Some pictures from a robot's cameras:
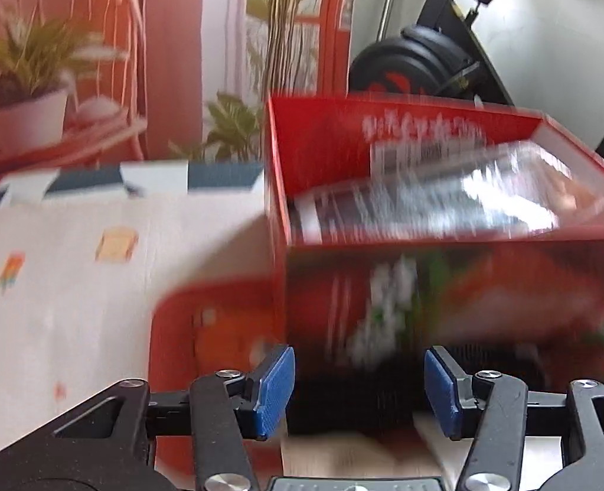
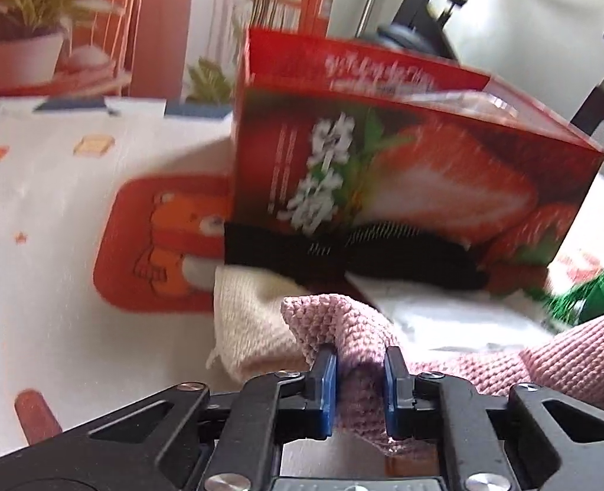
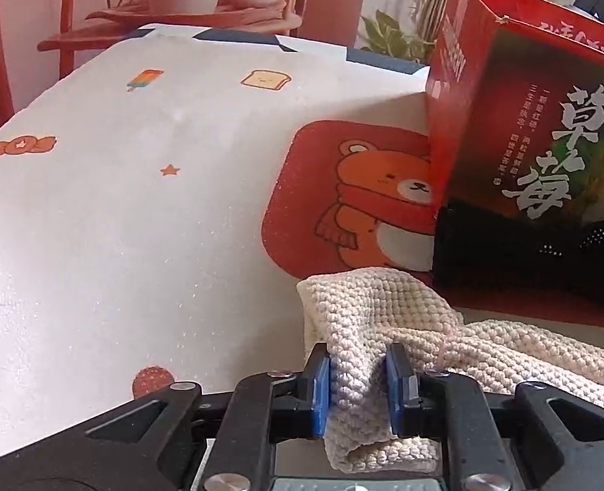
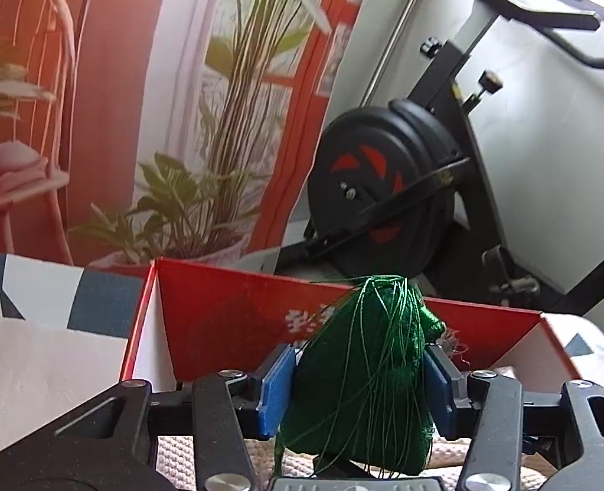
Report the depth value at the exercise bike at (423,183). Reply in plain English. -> The depth at the exercise bike at (423,183) is 39.1 inches.
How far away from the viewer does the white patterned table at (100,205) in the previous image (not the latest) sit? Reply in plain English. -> Relative to the camera, the white patterned table at (100,205) in the previous image (not the latest) sits at a depth of 9.7 inches.
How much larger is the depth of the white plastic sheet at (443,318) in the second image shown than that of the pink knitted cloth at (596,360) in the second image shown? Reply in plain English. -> The distance from the camera to the white plastic sheet at (443,318) in the second image shown minus the distance to the pink knitted cloth at (596,360) in the second image shown comes out to 4.4 inches.
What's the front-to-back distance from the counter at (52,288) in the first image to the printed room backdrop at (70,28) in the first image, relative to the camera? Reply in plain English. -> The range offset of the printed room backdrop at (70,28) in the first image beyond the counter at (52,288) in the first image is 8.3 inches.
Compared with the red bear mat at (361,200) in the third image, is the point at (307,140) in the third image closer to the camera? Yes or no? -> no
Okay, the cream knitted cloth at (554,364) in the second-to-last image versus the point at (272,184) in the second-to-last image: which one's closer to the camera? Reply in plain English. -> Of the cream knitted cloth at (554,364) in the second-to-last image and the point at (272,184) in the second-to-last image, the lower depth value goes to the cream knitted cloth at (554,364) in the second-to-last image.
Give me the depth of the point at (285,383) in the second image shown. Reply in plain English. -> The point at (285,383) in the second image shown has a depth from the camera of 4.1 inches.
